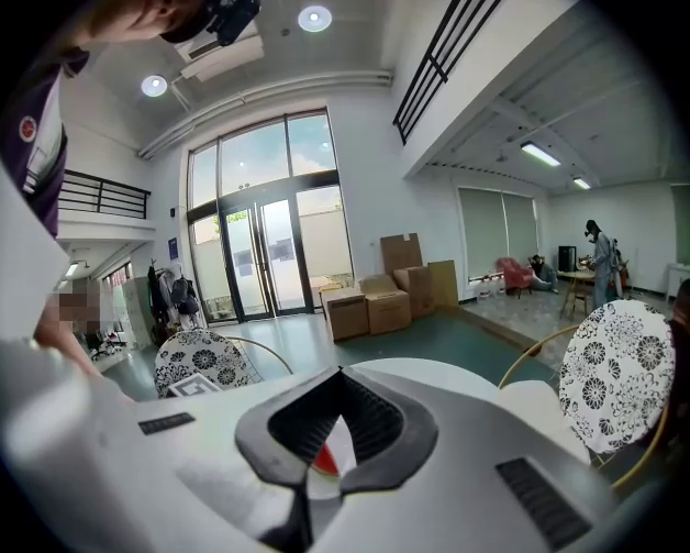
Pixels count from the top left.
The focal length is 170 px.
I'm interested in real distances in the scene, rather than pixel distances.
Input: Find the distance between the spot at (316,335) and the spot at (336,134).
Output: about 350 centimeters
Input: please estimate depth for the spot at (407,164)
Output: about 244 centimeters
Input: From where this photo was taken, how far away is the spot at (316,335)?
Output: about 214 centimeters
